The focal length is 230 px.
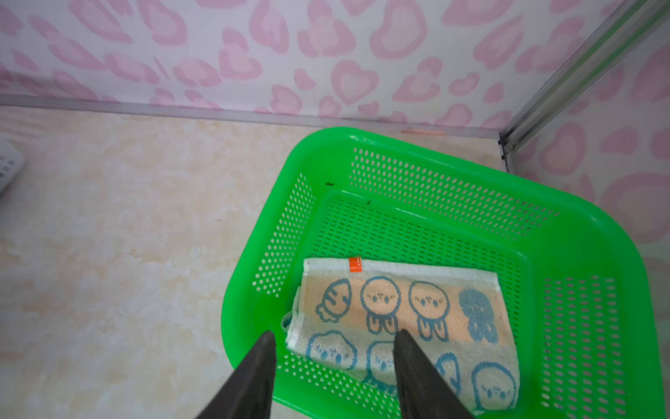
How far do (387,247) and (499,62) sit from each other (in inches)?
11.19

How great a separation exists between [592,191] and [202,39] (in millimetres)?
560

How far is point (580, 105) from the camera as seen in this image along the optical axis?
32.6cm

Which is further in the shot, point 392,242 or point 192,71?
point 192,71

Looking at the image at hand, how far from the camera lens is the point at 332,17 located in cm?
29.0

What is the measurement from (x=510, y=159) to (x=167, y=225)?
572 mm

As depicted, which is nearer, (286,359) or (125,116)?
(286,359)

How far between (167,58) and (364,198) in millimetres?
359

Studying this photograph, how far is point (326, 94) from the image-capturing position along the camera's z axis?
392mm

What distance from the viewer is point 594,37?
281mm

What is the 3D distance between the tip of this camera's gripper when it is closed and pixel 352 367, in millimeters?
156

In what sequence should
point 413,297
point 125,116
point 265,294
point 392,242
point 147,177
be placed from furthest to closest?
point 125,116, point 147,177, point 392,242, point 413,297, point 265,294

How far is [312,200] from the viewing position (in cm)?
32.4

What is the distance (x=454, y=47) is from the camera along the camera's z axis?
0.31 meters

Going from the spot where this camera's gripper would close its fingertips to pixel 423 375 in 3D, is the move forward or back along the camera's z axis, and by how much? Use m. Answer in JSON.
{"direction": "back", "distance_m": 0.025}

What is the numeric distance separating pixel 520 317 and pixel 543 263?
0.237ft

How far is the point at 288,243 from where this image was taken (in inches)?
11.29

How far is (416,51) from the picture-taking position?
1.047 ft

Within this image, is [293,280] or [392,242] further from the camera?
[392,242]

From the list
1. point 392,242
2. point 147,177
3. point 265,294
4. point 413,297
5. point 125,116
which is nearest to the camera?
point 265,294

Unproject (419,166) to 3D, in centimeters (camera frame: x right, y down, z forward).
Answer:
(10.3, -4.9, 27.9)

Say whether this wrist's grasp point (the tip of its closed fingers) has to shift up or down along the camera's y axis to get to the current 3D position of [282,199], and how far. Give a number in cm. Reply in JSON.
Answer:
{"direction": "up", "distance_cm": 6.1}

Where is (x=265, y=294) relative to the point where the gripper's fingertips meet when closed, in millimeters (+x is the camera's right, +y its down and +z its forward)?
(-73, 36, 163)

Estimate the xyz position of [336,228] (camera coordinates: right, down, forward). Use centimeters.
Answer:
(0.5, 2.5, 33.5)

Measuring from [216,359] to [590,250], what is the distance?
1.438 ft

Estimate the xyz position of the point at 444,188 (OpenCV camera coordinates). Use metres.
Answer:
(0.139, -0.025, 0.293)

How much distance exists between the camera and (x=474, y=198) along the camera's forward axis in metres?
0.29
